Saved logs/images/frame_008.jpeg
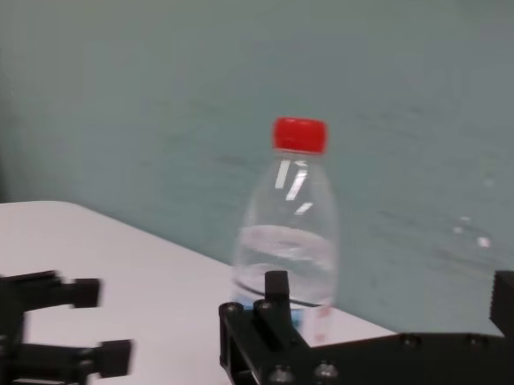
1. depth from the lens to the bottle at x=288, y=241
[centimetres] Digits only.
29.6
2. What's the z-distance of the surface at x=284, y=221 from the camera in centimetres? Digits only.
29.8
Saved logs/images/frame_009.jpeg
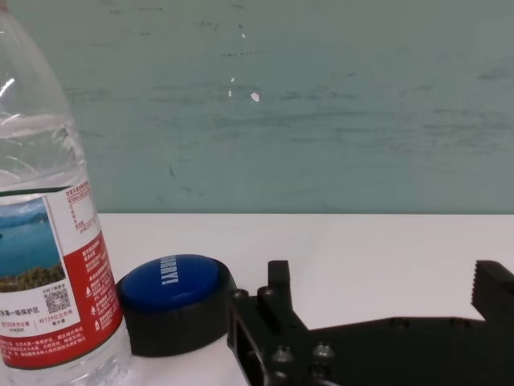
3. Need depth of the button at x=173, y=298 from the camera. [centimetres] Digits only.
29.4
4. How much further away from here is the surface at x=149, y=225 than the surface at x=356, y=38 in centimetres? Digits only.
8.6
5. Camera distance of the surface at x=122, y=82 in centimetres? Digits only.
51.6
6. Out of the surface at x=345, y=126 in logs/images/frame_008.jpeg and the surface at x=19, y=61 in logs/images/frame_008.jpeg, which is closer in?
surface at x=345, y=126 in logs/images/frame_008.jpeg
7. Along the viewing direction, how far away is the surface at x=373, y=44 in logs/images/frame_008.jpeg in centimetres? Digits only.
57.4
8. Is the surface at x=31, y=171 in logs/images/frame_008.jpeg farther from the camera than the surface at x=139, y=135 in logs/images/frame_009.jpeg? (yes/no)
yes
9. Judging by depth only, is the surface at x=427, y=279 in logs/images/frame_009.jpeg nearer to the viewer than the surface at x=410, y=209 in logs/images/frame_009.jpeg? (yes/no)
yes
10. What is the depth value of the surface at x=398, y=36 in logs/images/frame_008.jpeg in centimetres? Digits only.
55.5
